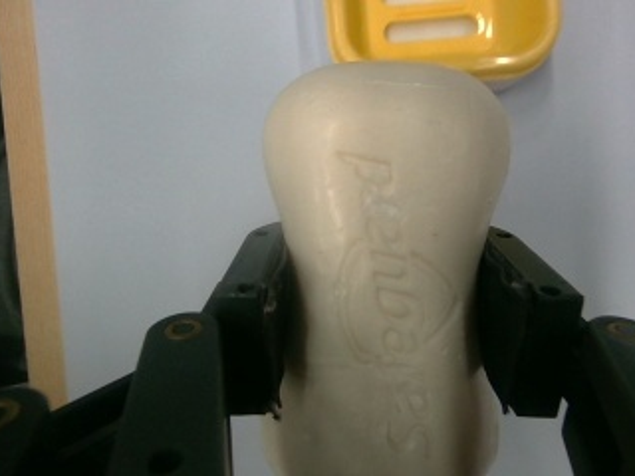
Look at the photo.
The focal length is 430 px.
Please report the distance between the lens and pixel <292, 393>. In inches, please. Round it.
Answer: 3 inches
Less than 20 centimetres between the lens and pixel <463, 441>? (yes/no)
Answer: yes
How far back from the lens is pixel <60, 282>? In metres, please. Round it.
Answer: 0.22 metres
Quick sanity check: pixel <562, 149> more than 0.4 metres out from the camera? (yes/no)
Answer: no
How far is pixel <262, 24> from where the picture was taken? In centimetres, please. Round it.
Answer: 21 centimetres
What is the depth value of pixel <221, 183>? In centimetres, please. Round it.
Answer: 21 centimetres
